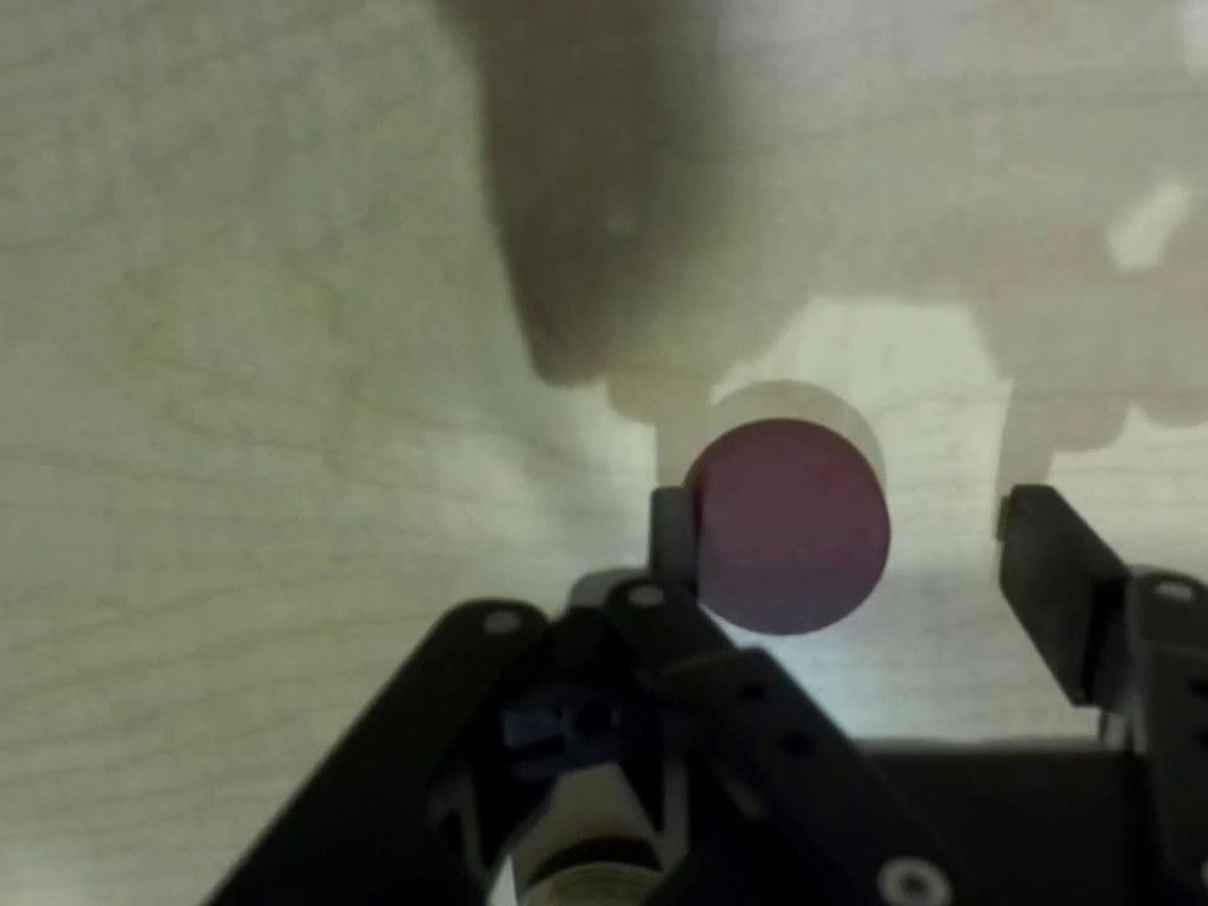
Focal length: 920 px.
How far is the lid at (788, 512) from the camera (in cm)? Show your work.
True size ≈ 3.9 cm
Edge pixels: (779, 419), (801, 633)
Apparent size = sqrt((801 - 779)^2 + (633 - 419)^2) = 215 px
Depth = focal length * true size / apparent size = 920 * 3.9 / 215 = 16.7 cm
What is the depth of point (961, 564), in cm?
18.0
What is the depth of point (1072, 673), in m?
0.140
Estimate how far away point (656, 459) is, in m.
0.178
